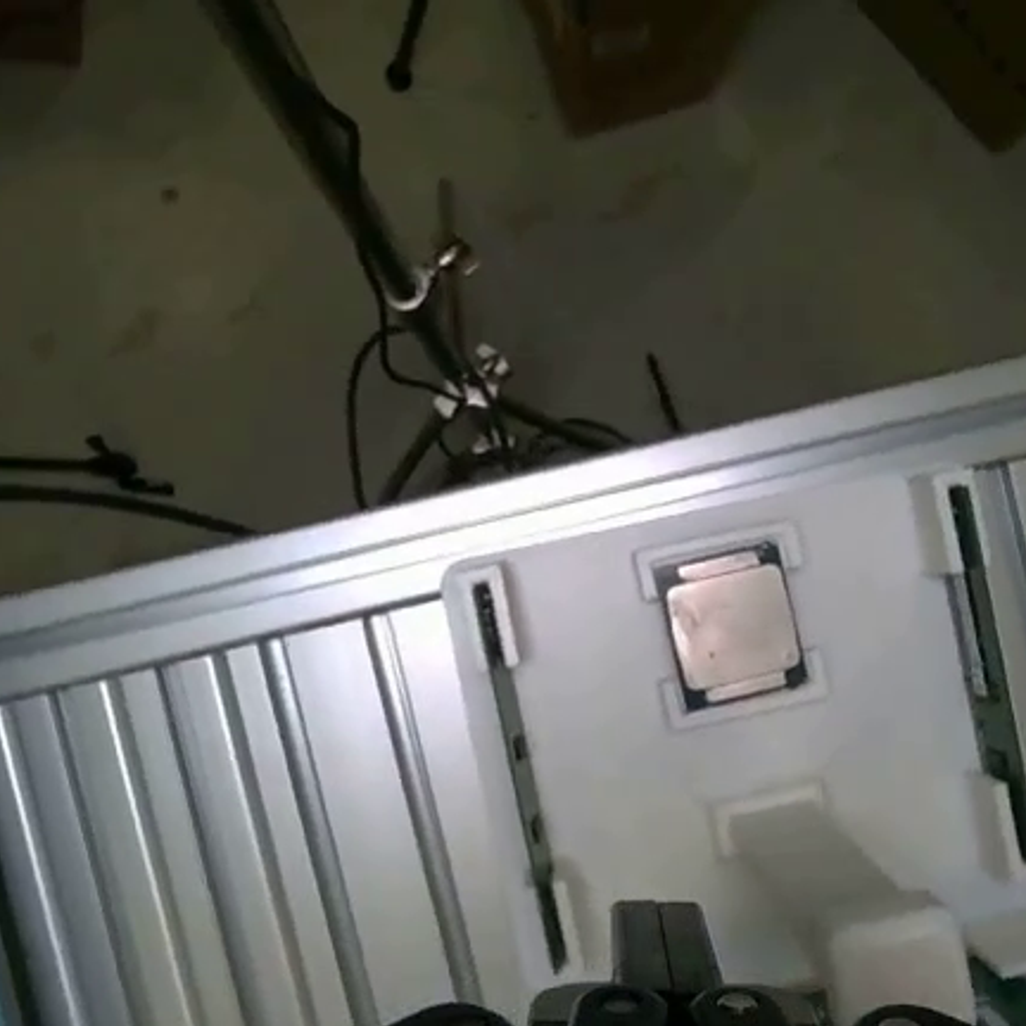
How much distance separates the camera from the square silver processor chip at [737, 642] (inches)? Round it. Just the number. 13
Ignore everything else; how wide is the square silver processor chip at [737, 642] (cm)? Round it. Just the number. 4
